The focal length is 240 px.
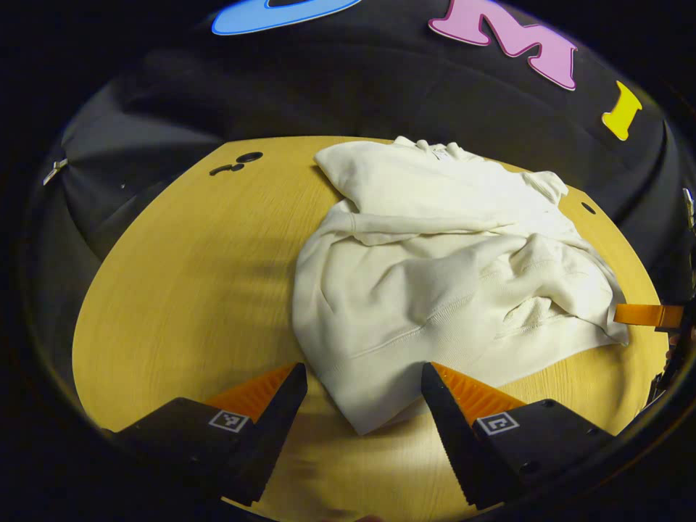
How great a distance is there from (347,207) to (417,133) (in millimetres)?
329

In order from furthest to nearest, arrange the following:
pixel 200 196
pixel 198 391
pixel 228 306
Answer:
pixel 200 196 > pixel 228 306 > pixel 198 391

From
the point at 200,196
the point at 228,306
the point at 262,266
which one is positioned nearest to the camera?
the point at 228,306

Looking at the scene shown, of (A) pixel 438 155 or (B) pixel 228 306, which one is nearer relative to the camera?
(B) pixel 228 306

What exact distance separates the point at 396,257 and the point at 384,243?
2.1cm

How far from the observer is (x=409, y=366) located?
13.5cm

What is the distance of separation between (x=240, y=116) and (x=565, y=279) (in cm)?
65.3

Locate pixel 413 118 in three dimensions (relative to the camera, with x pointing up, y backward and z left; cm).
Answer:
(33.7, -38.2, -12.7)

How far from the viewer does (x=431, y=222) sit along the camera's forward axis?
0.731 feet

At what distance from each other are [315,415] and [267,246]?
0.589ft

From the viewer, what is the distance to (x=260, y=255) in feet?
0.720

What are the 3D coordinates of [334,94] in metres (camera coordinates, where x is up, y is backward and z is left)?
(0.369, -0.343, 0.036)

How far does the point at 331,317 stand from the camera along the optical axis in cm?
16.3

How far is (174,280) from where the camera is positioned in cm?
19.7

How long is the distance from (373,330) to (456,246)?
0.125m

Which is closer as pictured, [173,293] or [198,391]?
[198,391]

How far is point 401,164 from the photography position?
0.288 m

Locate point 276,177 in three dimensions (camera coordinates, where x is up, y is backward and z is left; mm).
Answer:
(147, -332, 114)

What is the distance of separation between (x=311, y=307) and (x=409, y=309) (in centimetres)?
7.3

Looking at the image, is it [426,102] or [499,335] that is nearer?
[499,335]

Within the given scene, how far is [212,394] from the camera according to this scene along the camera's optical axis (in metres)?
0.124

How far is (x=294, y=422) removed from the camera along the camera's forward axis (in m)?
0.118

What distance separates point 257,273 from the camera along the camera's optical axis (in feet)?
0.668
